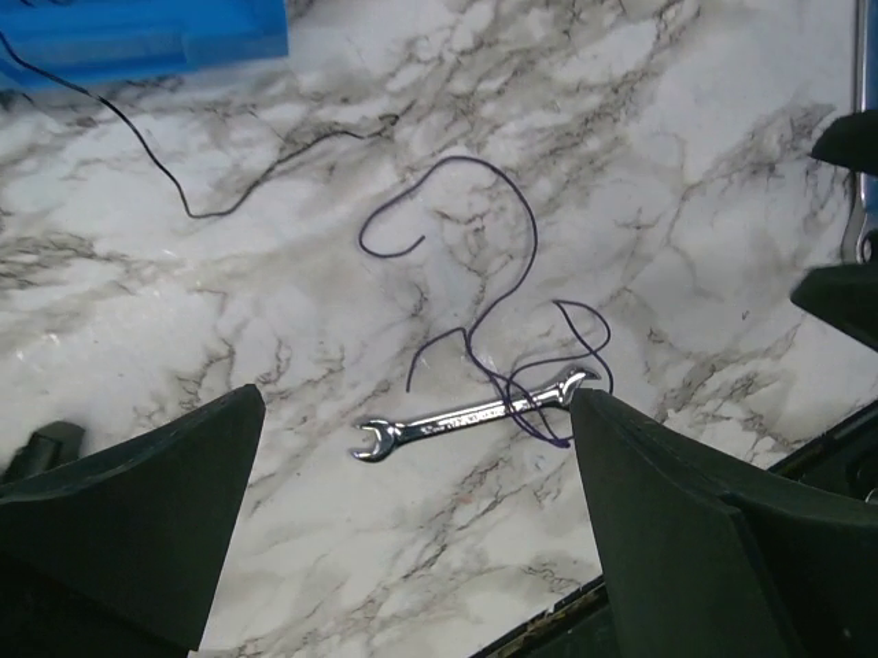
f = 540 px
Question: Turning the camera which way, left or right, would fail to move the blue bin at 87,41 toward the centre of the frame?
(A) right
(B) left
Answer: A

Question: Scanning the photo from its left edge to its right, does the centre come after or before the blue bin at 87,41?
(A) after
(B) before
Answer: A

